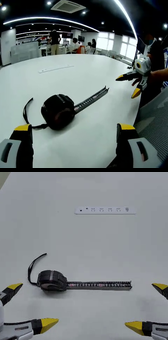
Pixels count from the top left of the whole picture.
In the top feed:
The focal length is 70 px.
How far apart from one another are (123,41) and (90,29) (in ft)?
9.74

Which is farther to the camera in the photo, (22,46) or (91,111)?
(22,46)

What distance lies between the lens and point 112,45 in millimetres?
4918

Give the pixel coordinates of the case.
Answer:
(58, 111)

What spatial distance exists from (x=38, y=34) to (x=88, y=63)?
7.01 meters

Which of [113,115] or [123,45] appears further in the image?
[123,45]

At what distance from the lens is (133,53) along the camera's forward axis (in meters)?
3.98

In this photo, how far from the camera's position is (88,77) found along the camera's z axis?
1.504 ft

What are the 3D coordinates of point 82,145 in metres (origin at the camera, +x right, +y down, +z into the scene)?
(0.000, 0.154, 0.139)

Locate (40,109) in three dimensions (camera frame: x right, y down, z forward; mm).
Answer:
(-149, 87, 212)

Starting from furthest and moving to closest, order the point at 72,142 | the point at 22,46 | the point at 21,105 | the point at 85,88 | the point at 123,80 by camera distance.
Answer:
1. the point at 22,46
2. the point at 85,88
3. the point at 123,80
4. the point at 21,105
5. the point at 72,142

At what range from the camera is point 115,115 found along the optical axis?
237mm

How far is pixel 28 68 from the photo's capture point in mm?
505

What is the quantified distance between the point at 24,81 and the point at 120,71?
0.83m

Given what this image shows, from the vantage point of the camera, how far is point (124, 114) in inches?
9.41

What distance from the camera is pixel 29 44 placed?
77.2 cm

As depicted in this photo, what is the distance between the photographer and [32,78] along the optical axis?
1.244 ft

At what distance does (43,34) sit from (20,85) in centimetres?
716.1

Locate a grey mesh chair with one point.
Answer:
(161,115)
